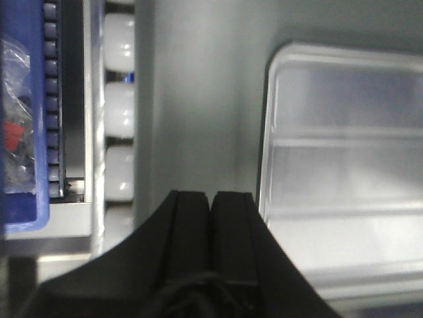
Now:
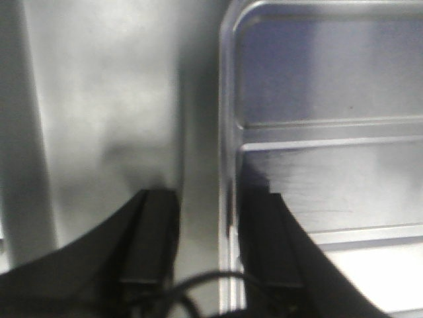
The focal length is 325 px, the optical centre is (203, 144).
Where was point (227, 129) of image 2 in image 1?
[263, 130]
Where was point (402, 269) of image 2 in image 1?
[365, 232]
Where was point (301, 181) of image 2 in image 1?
[302, 168]
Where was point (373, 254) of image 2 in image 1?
[346, 221]
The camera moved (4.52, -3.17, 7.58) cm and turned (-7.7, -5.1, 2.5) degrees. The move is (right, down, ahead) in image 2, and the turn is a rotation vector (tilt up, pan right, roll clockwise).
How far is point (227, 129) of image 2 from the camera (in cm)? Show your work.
Same point in image 1: (263, 130)
Lens distortion: small
Corrected for the turn = (263, 130) rotated by (7.7, 5.1, -2.5) degrees = (293, 82)
Shift in x = 293 - 227 = 66 px
Pixels from centre = 293 - 203 = 90 px
Depth = (focal length × move right - pixels from centre × move ahead) / shift = (325 × 4.52 - 90 × 7.58) / 66 = (1469 - 682.2) / 66 = 786.8 / 66 = 11.9 cm
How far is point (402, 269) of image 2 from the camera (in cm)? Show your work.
Same point in image 1: (365, 232)
Lens distortion: small
Corrected for the turn = (365, 232) rotated by (7.7, 5.1, -2.5) degrees = (401, 182)
Shift in y = 182 - 269 = -87 px
Pixels from centre = 182 - 144 = 38 px
Depth = (focal length × move down - pixels from centre × move ahead) / shift = (325 × (-3.17) - 38 × 7.58) / (-87) = (-1030.25 - 288.04) / (-87) = -1318.29 / (-87) = 15.2 cm
